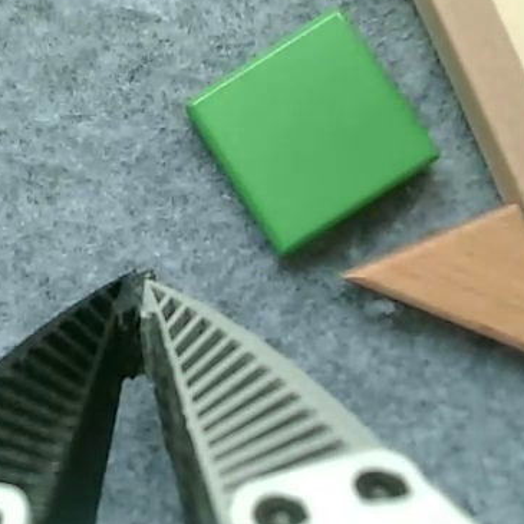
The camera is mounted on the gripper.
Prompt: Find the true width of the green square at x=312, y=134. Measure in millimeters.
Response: 35 millimeters

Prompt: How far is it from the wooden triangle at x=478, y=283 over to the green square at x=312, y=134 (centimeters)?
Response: 4.0 centimeters

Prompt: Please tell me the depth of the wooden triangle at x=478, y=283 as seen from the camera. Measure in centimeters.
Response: 11.7 centimeters

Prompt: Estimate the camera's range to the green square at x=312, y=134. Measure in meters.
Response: 0.122 meters

